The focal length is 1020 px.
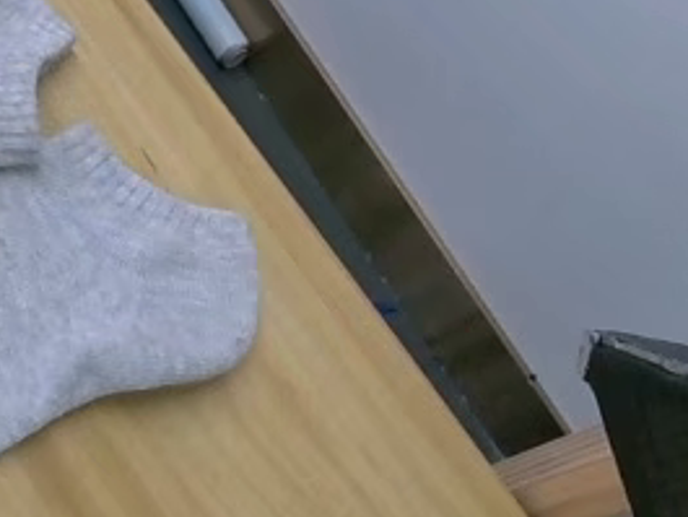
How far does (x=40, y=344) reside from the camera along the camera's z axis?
31.0 cm

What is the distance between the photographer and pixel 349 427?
0.396 meters

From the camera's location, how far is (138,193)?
0.368 metres

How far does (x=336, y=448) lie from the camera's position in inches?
15.26

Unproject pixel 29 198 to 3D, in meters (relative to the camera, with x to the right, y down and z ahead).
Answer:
(-0.107, -0.021, 0.337)

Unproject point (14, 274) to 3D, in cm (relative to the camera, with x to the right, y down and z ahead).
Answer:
(-10.5, 0.5, 31.5)

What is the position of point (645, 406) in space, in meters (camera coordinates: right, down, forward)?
(0.027, 0.014, 0.099)

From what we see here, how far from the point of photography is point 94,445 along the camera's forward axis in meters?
0.319

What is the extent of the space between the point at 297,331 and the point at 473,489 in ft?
0.319

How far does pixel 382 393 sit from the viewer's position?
16.30 inches

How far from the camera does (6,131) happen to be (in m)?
0.342

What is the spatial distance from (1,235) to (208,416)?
0.317 feet

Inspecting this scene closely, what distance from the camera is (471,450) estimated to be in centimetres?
43.1

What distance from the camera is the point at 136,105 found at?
1.300 feet
